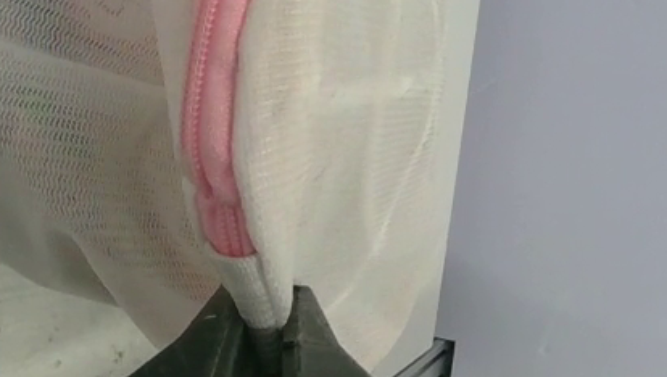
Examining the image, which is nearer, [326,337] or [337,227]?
[326,337]

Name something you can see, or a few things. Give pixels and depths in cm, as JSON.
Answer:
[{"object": "laundry bag", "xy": [2, 97], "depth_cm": 14.2}]

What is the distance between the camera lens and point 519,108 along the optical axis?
728 mm

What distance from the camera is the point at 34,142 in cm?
14.5

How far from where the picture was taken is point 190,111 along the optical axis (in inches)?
4.37

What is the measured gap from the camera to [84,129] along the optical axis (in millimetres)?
147

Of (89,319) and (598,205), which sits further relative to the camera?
(598,205)

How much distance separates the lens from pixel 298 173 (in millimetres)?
133

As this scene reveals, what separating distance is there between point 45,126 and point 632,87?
0.649 metres

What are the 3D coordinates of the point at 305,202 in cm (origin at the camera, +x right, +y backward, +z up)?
(-0.6, -13.9, -0.3)

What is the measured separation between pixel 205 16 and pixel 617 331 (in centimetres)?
68.0

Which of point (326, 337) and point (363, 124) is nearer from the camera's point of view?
point (326, 337)

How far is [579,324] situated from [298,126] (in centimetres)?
65.0

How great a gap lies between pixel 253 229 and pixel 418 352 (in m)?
0.582

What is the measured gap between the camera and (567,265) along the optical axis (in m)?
0.714

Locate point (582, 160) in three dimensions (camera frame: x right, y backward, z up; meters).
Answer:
(0.246, -0.706, 0.027)

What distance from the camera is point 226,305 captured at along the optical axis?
0.400ft

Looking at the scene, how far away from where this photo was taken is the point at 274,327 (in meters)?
0.121
